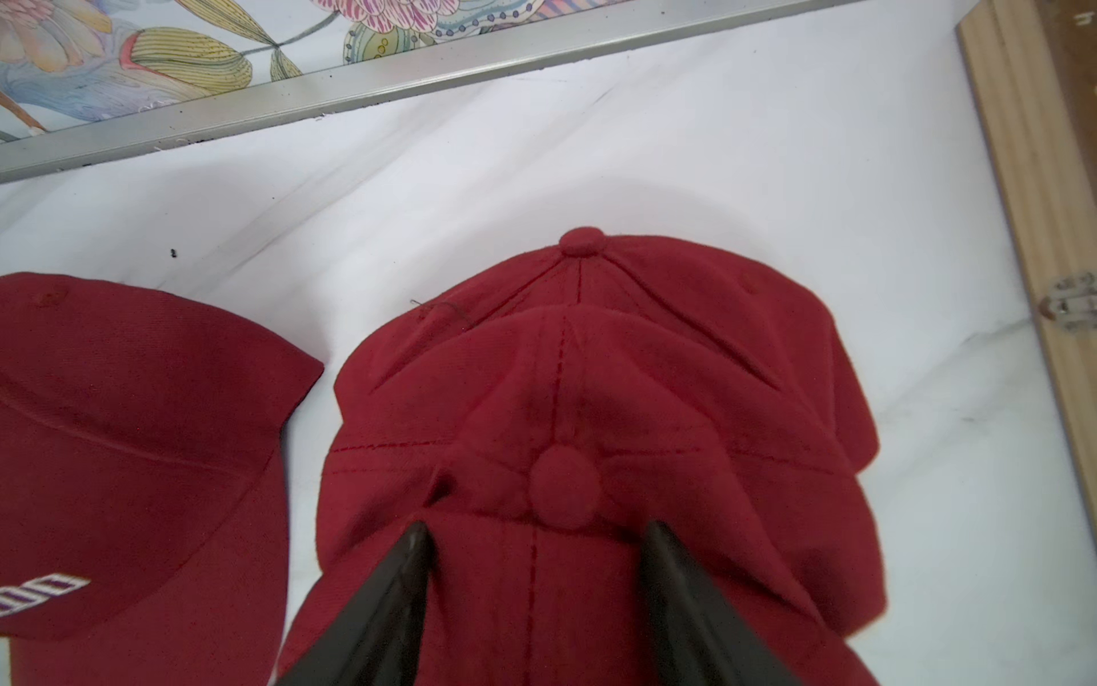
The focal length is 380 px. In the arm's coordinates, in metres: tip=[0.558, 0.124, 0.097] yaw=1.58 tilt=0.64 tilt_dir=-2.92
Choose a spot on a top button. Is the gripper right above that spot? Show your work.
Top button: pixel (584, 241)
Where the gripper would land: (538, 547)
Error right in the image ≈ 0.012 m
Error up in the image ≈ 0.082 m
Image right, in the arm's axes = (cos(yaw), sin(yaw)) = (cos(1.58), sin(1.58)) = (-0.009, 1.000)
Image up, in the arm's axes = (-sin(yaw), cos(yaw)) = (-1.000, -0.009)
Move = error right * image right + error up * image up = 0.012 * (-0.009, 1.000) + 0.082 * (-1.000, -0.009) = (-0.082, 0.011) m
Goal = tip + move = (0.558, 0.124) + (-0.082, 0.011) = (0.476, 0.135) m
Length of the move = sqrt((-0.082)^2 + 0.011^2) = 0.083 m
Lined up (within 0.02 m)? 0.083 >= 0.02, so no
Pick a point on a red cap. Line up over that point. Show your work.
Red cap: pixel (150, 391)
Where the gripper would land: (538, 547)
Error right in the image ≈ -0.146 m
Error up in the image ≈ 0.033 m
Image right, in the arm's axes = (cos(yaw), sin(yaw)) = (cos(1.58), sin(1.58)) = (-0.009, 1.000)
Image up, in the arm's axes = (-sin(yaw), cos(yaw)) = (-1.000, -0.009)
Move = error right * image right + error up * image up = -0.146 * (-0.009, 1.000) + 0.033 * (-1.000, -0.009) = (-0.032, -0.146) m
Goal = tip + move = (0.558, 0.124) + (-0.032, -0.146) = (0.526, -0.022) m
Length of the move = sqrt((-0.032)^2 + (-0.146)^2) = 0.149 m
Already lined up (within 0.02 m)? 0.149 >= 0.02, so no
